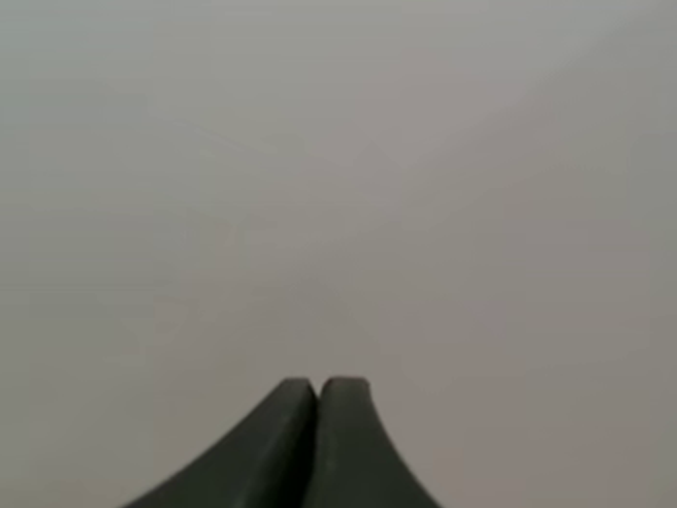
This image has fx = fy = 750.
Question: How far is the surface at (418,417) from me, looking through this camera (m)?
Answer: roughly 0.431 m

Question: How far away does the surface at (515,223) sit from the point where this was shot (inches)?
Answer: roughly 15.4 in

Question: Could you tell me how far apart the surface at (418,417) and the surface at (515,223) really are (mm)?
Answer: roughly 125 mm

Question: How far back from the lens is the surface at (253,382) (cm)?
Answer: roughly 42.4 cm

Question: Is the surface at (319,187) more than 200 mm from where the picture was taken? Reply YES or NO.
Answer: YES

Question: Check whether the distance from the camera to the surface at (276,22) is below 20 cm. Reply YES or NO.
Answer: NO

